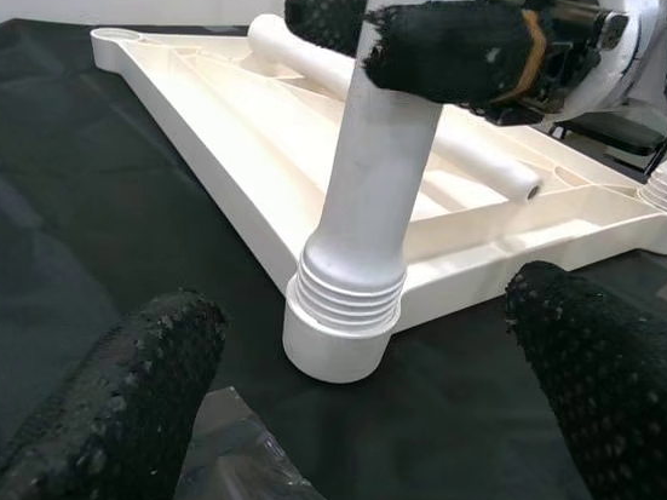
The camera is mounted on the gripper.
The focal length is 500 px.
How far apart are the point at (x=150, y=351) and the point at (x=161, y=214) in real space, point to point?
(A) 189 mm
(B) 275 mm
B
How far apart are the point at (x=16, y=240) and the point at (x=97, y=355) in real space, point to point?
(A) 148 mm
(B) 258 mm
B
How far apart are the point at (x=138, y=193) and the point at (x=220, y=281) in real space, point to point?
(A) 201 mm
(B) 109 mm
B
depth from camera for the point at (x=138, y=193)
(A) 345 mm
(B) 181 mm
A
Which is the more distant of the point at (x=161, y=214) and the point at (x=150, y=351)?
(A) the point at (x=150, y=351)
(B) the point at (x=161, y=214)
B
